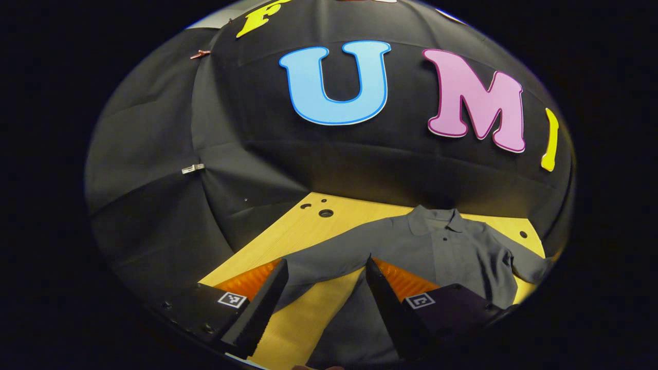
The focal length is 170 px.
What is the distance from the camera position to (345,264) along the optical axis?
0.35 metres

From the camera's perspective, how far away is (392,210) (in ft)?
1.87

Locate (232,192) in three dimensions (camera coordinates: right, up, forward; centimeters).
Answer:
(-43.8, -2.1, 65.5)

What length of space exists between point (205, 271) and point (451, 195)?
111.7 centimetres

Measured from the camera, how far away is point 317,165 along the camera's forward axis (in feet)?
1.95

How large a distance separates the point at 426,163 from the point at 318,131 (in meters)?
0.35

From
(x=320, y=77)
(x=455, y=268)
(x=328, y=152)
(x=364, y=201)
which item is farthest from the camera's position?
(x=364, y=201)

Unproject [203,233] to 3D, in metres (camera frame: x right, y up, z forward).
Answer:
(-0.574, -0.235, 0.566)

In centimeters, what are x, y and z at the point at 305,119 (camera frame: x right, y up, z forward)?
(-7.5, 24.8, 47.8)

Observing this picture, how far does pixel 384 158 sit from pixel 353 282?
1.281ft

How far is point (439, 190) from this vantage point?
1.476ft

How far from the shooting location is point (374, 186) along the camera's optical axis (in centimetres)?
56.0

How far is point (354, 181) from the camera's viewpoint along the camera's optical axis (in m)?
0.58

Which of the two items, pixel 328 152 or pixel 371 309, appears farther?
pixel 328 152

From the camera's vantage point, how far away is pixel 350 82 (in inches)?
13.94

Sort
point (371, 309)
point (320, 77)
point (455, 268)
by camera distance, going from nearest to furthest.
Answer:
point (371, 309), point (455, 268), point (320, 77)

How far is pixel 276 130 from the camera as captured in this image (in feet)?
1.80

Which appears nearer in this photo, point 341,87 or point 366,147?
point 341,87

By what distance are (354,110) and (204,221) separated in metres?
0.78

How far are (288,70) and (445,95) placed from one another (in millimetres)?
462

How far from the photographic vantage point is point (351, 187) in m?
0.61

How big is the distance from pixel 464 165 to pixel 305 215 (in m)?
0.56

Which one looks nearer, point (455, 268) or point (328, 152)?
point (455, 268)
